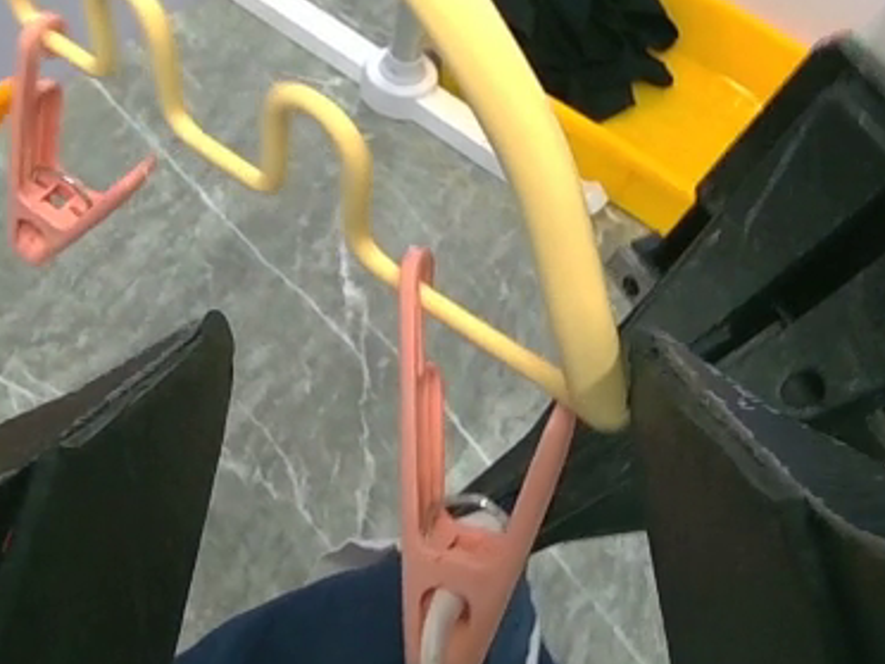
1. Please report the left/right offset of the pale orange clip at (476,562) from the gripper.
0.8 cm to the right.
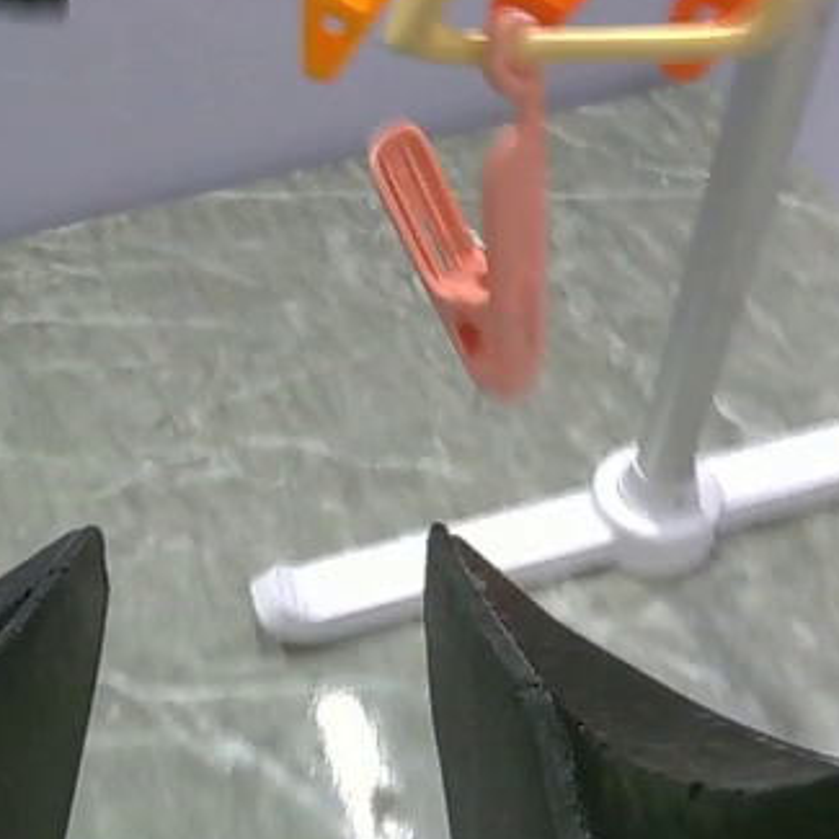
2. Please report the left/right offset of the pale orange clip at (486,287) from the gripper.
4.1 cm to the right.
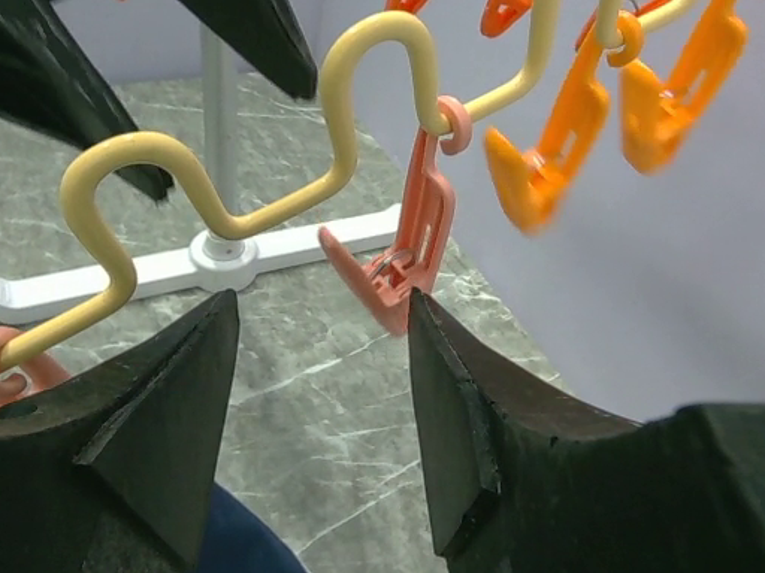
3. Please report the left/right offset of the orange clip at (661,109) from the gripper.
9.6 cm to the right.
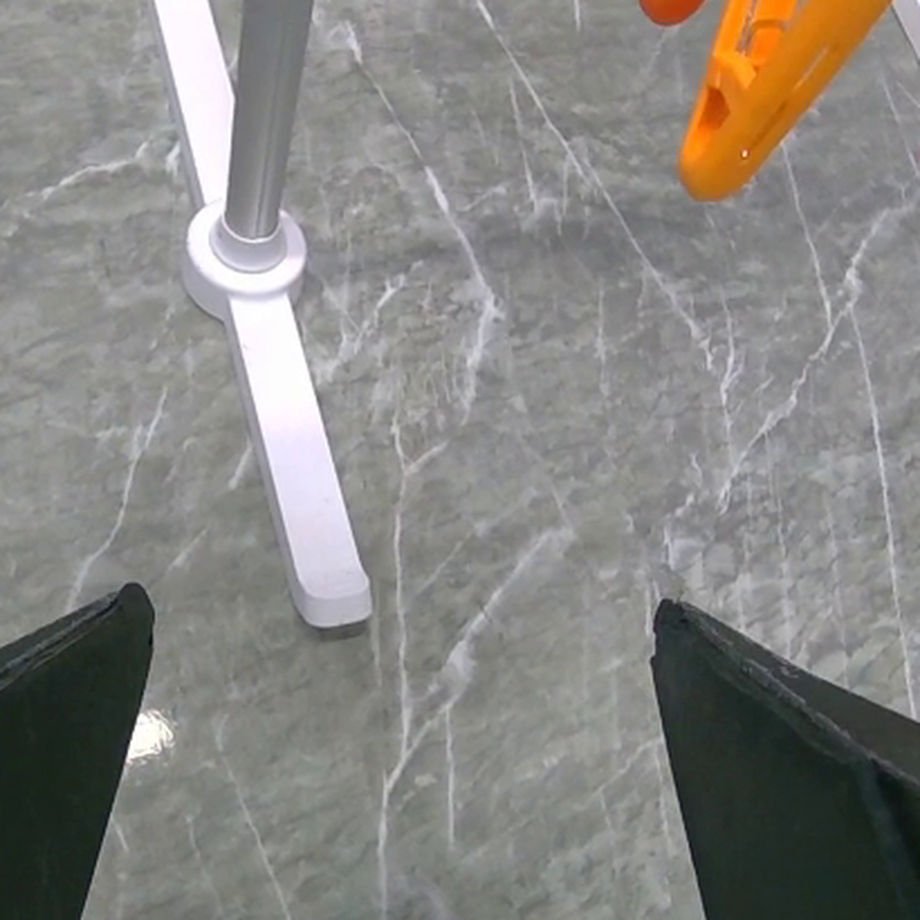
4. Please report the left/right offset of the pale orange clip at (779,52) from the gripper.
6.9 cm to the right.
